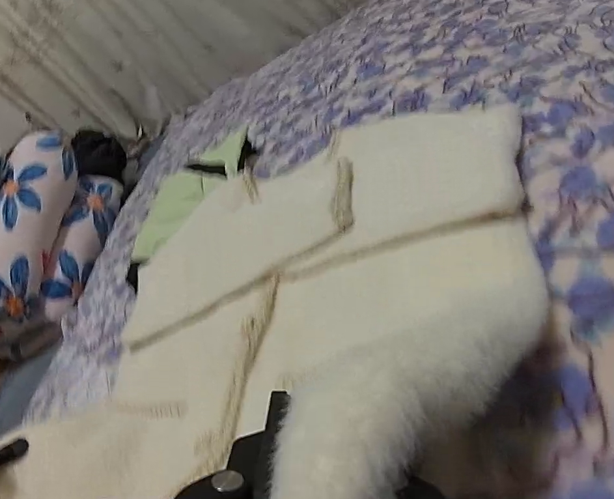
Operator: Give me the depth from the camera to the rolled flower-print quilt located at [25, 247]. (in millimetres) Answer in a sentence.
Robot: Along the camera's viewing axis, the rolled flower-print quilt located at [25, 247] is 872 mm out.
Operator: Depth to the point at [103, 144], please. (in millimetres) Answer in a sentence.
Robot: The distance from the camera to the point at [103, 144] is 1375 mm.
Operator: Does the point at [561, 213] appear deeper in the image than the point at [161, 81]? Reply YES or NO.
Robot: NO
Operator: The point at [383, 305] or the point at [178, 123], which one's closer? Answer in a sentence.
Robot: Checking the point at [178, 123] against the point at [383, 305], the one with less depth is the point at [383, 305].
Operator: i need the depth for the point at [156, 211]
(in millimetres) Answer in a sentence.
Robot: The point at [156, 211] appears at a camera distance of 789 mm.
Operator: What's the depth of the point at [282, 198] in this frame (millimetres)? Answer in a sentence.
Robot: From the lens, the point at [282, 198] is about 524 mm away.
